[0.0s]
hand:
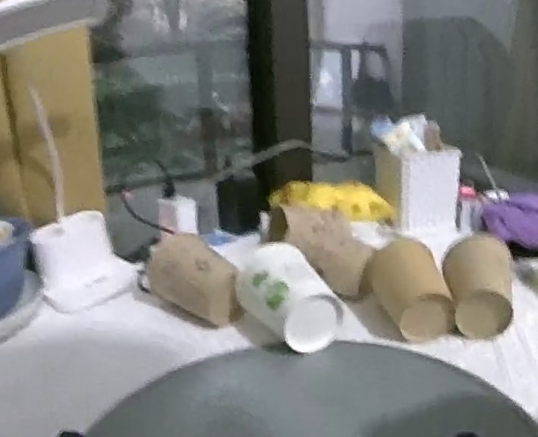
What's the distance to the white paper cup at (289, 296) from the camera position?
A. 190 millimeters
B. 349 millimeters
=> B. 349 millimeters
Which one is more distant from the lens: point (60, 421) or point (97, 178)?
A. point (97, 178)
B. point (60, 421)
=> A. point (97, 178)
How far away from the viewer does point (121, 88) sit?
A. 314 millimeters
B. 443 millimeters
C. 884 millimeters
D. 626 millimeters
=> D. 626 millimeters
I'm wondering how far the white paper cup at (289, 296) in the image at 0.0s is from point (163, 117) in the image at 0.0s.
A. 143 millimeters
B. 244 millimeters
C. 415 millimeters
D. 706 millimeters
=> C. 415 millimeters
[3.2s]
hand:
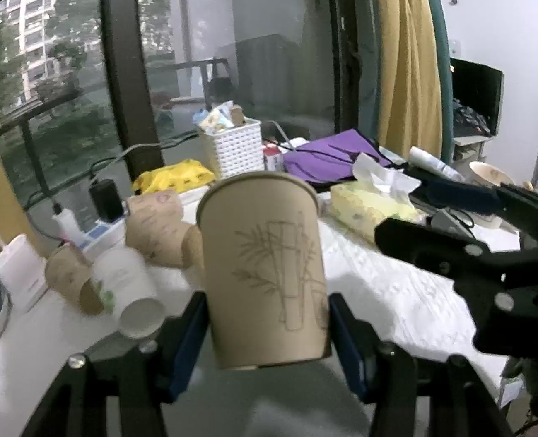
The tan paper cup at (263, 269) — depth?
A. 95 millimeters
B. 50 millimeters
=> A. 95 millimeters
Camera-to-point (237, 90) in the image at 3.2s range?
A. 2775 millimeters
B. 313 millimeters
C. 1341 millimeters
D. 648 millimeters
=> D. 648 millimeters
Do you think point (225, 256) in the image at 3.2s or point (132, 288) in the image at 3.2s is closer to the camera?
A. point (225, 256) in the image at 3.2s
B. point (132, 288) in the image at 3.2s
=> A. point (225, 256) in the image at 3.2s
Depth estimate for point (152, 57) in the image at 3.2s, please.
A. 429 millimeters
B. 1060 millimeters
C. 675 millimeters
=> A. 429 millimeters
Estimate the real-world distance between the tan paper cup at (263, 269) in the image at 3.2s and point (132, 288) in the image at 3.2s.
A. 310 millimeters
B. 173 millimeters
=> B. 173 millimeters
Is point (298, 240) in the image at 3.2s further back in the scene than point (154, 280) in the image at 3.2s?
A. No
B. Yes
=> A. No
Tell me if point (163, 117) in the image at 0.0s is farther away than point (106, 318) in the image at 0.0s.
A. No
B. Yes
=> B. Yes
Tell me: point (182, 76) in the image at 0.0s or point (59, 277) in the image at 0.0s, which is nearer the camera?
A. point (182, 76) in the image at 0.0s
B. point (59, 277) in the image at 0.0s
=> B. point (59, 277) in the image at 0.0s
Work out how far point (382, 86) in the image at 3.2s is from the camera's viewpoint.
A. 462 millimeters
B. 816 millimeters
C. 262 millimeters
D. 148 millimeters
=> B. 816 millimeters
